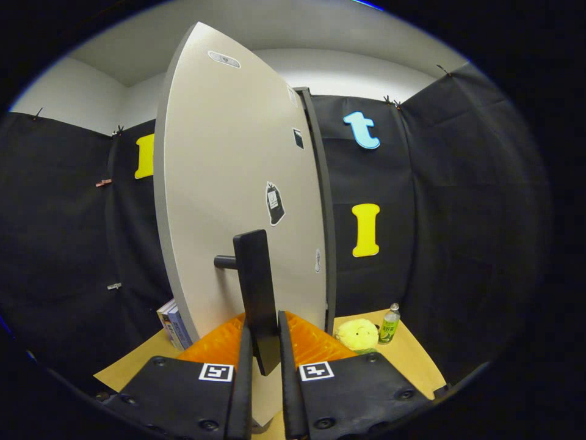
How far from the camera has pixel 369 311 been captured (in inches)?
44.17

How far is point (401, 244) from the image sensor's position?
1096 mm

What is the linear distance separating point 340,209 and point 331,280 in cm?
67.2

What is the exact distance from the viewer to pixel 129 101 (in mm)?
847

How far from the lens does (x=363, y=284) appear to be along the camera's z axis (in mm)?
1100

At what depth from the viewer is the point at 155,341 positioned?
56.7 cm

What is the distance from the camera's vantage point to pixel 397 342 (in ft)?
1.880

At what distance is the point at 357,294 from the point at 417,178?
895mm

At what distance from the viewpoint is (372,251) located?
3.562ft

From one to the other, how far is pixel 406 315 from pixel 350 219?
2.949 ft

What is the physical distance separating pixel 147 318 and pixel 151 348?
437mm

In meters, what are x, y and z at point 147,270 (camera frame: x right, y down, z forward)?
(-0.805, 0.321, 0.870)

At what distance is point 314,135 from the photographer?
43.8 cm

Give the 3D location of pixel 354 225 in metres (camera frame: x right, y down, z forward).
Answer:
(0.342, 0.034, 1.067)

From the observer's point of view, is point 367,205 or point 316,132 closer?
point 316,132

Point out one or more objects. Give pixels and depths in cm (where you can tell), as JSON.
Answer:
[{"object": "yellow plush toy", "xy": [358, 335], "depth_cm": 61.7}, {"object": "tan tabletop", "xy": [415, 360]}, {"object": "small green-labelled bottle", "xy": [389, 323], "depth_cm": 60.0}, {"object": "shoe cabinet door", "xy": [225, 183]}, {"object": "black bar handle", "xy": [257, 288]}]

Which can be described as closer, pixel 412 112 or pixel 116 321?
pixel 116 321

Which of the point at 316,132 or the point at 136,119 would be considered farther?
the point at 136,119
